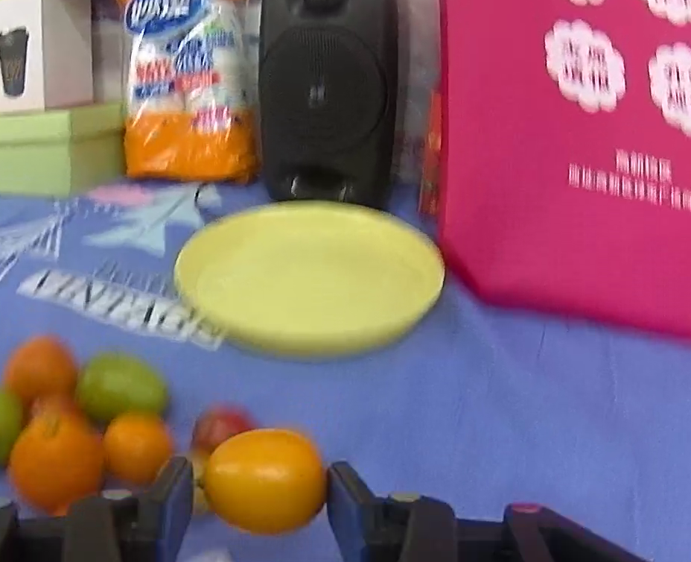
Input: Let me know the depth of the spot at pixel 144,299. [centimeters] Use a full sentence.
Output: Looking through the camera, the spot at pixel 144,299 is about 37.0 cm away.
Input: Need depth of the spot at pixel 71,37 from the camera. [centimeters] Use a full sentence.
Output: Measured from the camera, the spot at pixel 71,37 is 56.9 cm away.
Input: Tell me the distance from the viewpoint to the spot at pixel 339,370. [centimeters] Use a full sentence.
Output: From where the picture was taken, the spot at pixel 339,370 is about 31.2 cm away.
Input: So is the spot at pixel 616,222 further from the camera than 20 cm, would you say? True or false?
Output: true
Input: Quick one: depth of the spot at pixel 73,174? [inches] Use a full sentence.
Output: The camera sees the spot at pixel 73,174 at a depth of 20.6 in.
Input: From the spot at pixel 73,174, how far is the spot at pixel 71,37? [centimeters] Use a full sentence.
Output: Between the spot at pixel 73,174 and the spot at pixel 71,37, the distance is 19.9 cm.
